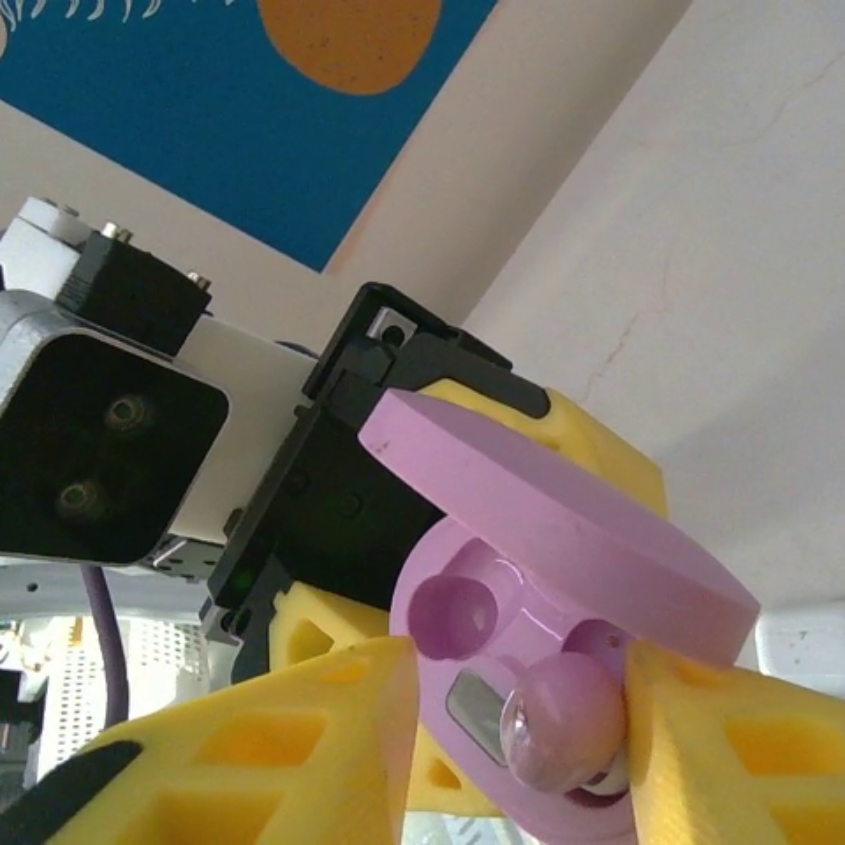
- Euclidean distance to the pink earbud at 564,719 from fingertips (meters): 0.012
